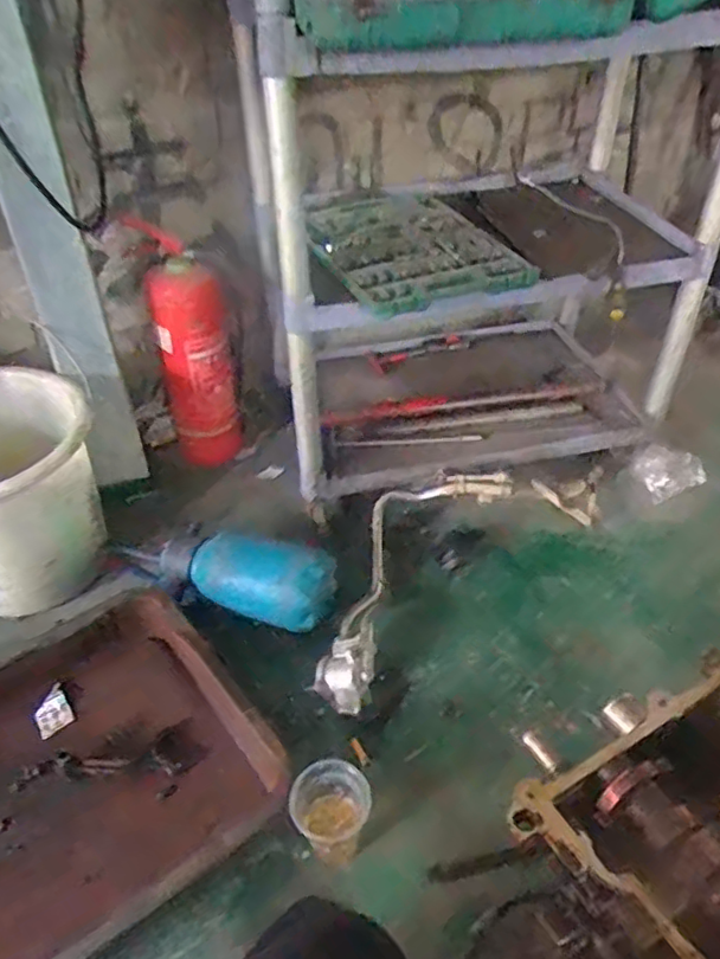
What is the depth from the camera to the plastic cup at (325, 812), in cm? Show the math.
Edge pixels: (333, 758), (333, 865)
True span across the view ≈ 13.0 cm
Apparent span = 865 - 758 = 107 px
Focal length ≈ 700 px
Distance = focal length * true span / apparent span = 700 * 13.0 / 107 = 85.0 cm
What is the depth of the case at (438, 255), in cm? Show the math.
Edge pixels: (307, 214), (538, 280)
True span across the view ≈ 39.5 cm
Apparent span = sqrt((538 - 307)^2 + (280 - 214)^2) = 240 px
Distance = focal length * true span / apparent span = 700 * 39.5 / 240 = 115.2 cm
